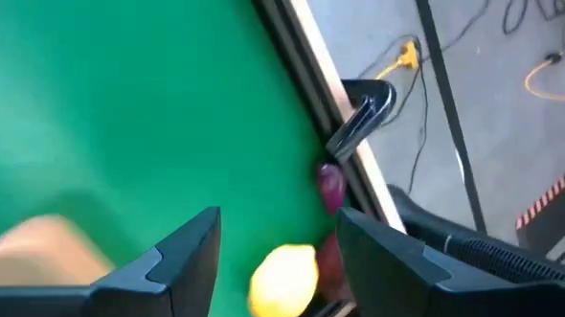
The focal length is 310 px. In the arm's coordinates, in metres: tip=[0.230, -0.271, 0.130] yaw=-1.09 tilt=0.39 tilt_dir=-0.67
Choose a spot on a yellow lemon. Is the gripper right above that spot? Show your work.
Yellow lemon: pixel (284, 277)
Where the gripper would land: (206, 162)
Offset right in the picture ≈ 0.056 m
Offset up in the picture ≈ -0.094 m
Picture right, in the arm's axes = (cos(yaw), sin(yaw)) = (cos(-1.09), sin(-1.09)) = (0.462, -0.887)
Picture up, in the arm's axes = (-sin(yaw), cos(yaw)) = (0.887, 0.462)
Move = offset right * picture right + offset up * picture up = 0.056 * (0.462, -0.887) + (-0.094) * (0.887, 0.462) = (-0.058, -0.093) m
Goal = tip + move = (0.230, -0.271) + (-0.058, -0.093) = (0.172, -0.364) m
Length of the move = sqrt((-0.058)^2 + (-0.093)^2) = 0.110 m
Lined up (within 0.02 m)? 0.110 >= 0.02, so no
